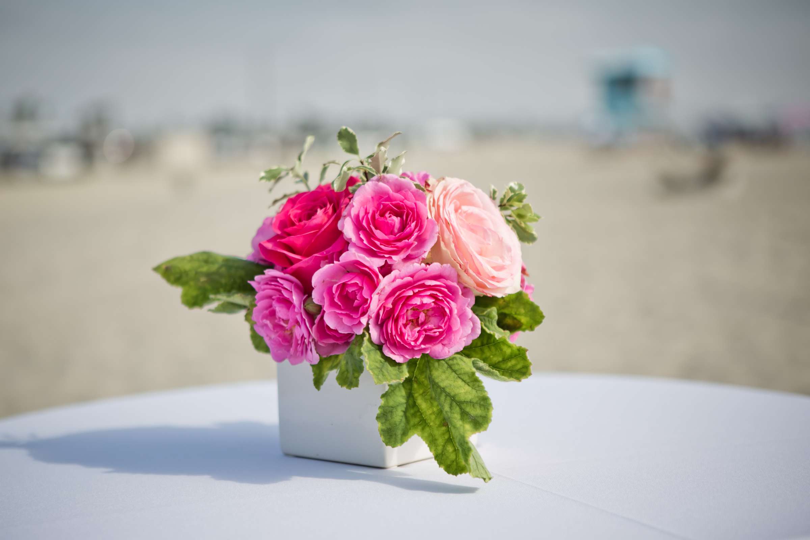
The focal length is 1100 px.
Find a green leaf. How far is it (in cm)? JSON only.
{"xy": [450, 409], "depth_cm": 73.2}
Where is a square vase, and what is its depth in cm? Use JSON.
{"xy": [336, 422], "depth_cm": 79.2}
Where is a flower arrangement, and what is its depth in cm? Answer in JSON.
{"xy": [387, 292], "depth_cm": 71.9}
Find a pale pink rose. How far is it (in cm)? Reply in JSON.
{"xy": [474, 238], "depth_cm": 74.2}
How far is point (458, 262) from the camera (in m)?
0.736
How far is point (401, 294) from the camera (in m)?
0.718
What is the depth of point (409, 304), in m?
0.717
